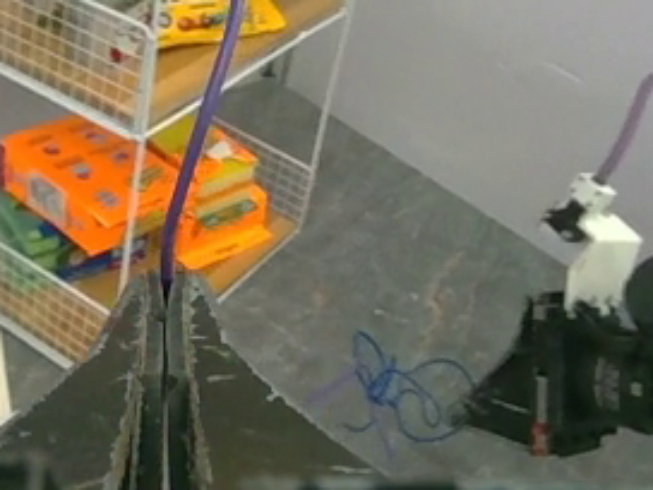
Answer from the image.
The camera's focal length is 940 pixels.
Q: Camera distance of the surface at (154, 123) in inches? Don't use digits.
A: Twenty-four inches.
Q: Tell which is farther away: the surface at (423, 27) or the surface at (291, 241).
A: The surface at (423, 27).
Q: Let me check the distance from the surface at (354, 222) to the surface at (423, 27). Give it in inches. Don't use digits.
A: Ten inches.
